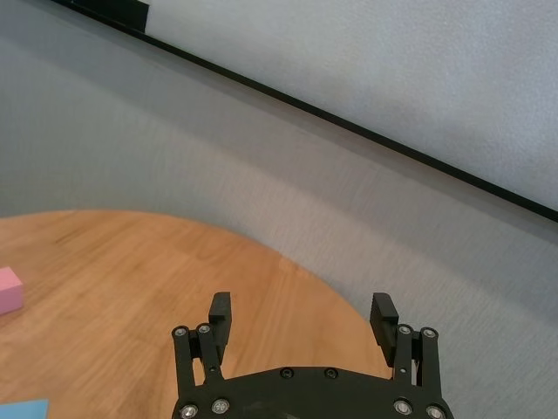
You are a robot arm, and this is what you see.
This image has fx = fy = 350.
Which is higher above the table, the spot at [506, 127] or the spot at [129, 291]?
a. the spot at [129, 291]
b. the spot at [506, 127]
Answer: b
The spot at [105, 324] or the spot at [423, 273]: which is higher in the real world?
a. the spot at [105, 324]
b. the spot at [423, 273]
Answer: b
